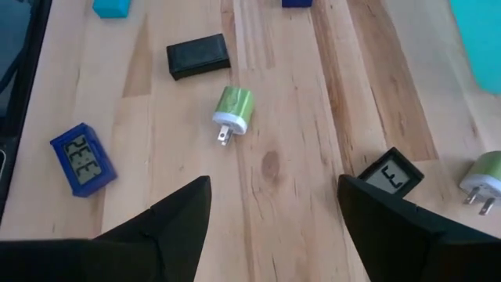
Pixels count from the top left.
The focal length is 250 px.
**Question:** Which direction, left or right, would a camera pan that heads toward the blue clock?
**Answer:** Left.

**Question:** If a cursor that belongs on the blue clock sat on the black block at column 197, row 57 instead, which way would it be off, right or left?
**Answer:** Right.

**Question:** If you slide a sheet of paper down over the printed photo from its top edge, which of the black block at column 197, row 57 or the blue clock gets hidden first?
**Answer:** The black block.

